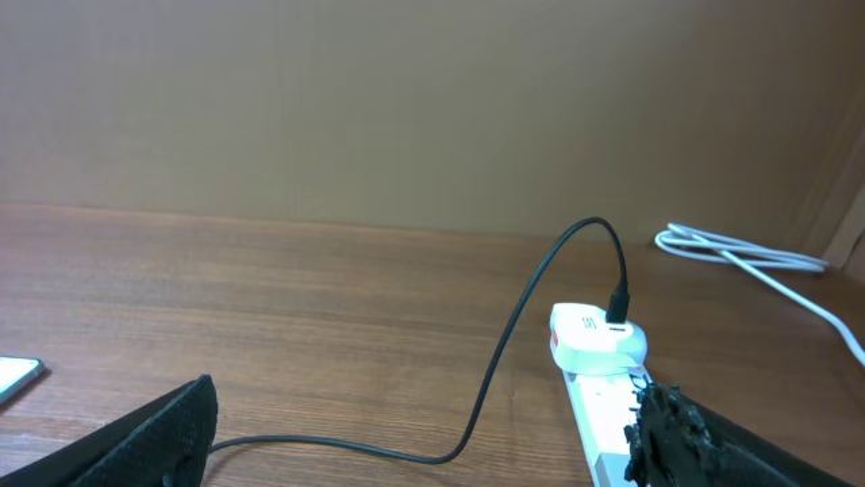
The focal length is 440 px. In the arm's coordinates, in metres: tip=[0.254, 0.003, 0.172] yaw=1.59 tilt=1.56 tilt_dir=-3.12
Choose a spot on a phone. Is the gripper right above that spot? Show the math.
Phone: at (19, 369)
Where the gripper would land: below the image
Error right in the image ≈ -0.304 m
Error up in the image ≈ 0.186 m
Image right, in the arm's axes = (cos(yaw), sin(yaw)) = (cos(1.59), sin(1.59)) = (-0.019, 1.000)
Image up, in the arm's axes = (-sin(yaw), cos(yaw)) = (-1.000, -0.019)
Move = error right · image right + error up · image up = -0.304 · (-0.019, 1.000) + 0.186 · (-1.000, -0.019) = (-0.180, -0.308) m
Goal = tip + move = (0.254, 0.003) + (-0.180, -0.308) = (0.074, -0.305) m
Distance to move = √((-0.180)² + (-0.308)²) = 0.357 m
Lined up (within 0.02 m)? 0.357 ≥ 0.02, so no
